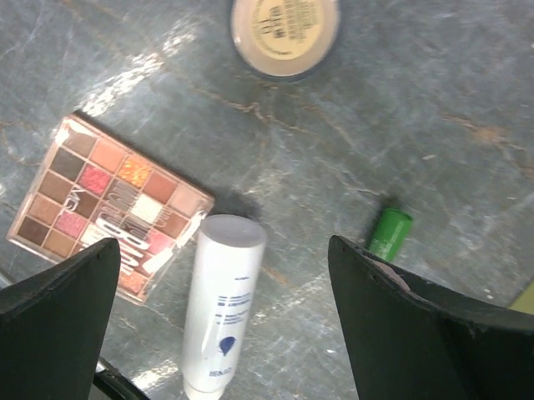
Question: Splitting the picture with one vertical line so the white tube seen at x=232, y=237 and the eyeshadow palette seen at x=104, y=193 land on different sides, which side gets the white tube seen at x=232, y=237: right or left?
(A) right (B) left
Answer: (A)

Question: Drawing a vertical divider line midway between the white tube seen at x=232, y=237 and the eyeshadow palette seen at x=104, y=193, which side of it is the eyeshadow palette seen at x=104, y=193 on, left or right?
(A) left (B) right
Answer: (A)

